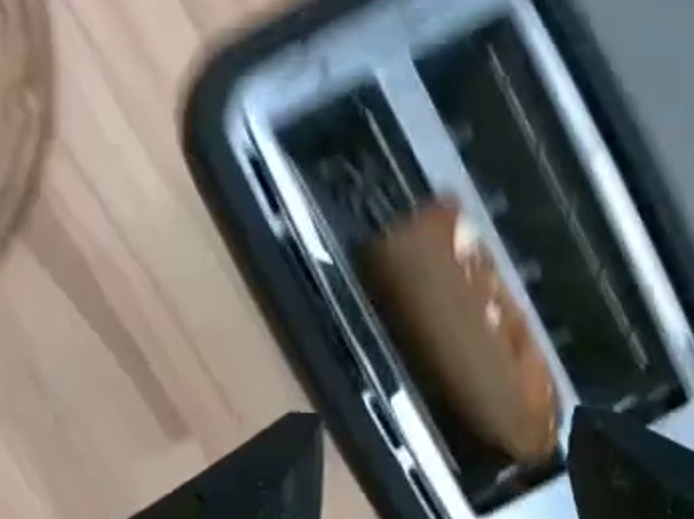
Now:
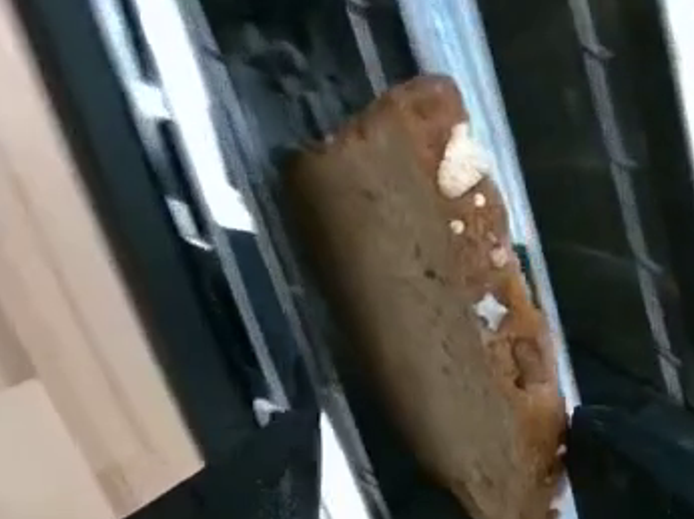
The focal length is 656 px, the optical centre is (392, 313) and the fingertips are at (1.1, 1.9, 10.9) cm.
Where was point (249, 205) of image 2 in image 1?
[343, 276]
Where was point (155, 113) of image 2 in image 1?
[283, 234]
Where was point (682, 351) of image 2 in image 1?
[635, 325]
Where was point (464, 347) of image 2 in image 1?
[481, 338]
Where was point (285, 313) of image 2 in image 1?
[376, 339]
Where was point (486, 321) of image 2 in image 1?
[492, 322]
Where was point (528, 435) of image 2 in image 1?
[526, 384]
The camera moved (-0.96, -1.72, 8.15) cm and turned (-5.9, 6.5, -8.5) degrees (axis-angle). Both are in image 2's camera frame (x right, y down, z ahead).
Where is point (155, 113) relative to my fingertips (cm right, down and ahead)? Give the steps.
Same point in image 1: (283, 234)
Lens distortion: small
Corrected for the turn = (283, 234) rotated by (5.9, -6.5, 8.5) degrees = (221, 140)
Shift in x = 221 - 155 = 66 px
Pixels from centre = 221 - 392 = -171 px
Depth = (focal length * move right - pixels from centre * move ahead) / shift = (656 * (-0.96) - (-171) * 8.15) / 66 = (-629.76 - (-1393.65)) / 66 = 763.89 / 66 = 11.6 cm
Right of the camera = (x - centre x) * depth / focal length = (155 - 392) * 11.6 / 656 = -4.2 cm
Down from the camera = (y - centre y) * depth / focal length = (113 - 313) * 11.6 / 656 = -3.5 cm
Offset = (right, down, depth) - fingertips = (-4.2, -3.5, 11.6) - (1.1, 1.9, 10.9) = (-5.3, -5.4, 0.7) cm
Would closing now pinch that exact spot? no
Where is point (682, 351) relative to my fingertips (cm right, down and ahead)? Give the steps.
Same point in image 1: (635, 325)
Lens distortion: small
Corrected for the turn = (635, 325) rotated by (5.9, -6.5, 8.5) degrees = (554, 288)
Shift in x = 554 - 682 = -128 px
Pixels from centre = 554 - 392 = 162 px
Depth = (focal length * move right - pixels from centre * move ahead) / shift = (656 * (-0.96) - 162 * 8.15) / (-128) = (-629.76 - 1320.3) / (-128) = -1950.06 / (-128) = 15.2 cm
Right of the camera = (x - centre x) * depth / focal length = (682 - 392) * 15.2 / 656 = 6.7 cm
Down from the camera = (y - centre y) * depth / focal length = (351 - 313) * 15.2 / 656 = 0.9 cm
Offset = (right, down, depth) - fingertips = (6.7, 0.9, 15.2) - (1.1, 1.9, 10.9) = (5.6, -1.0, 4.3) cm
Would closing now pinch that exact spot? no
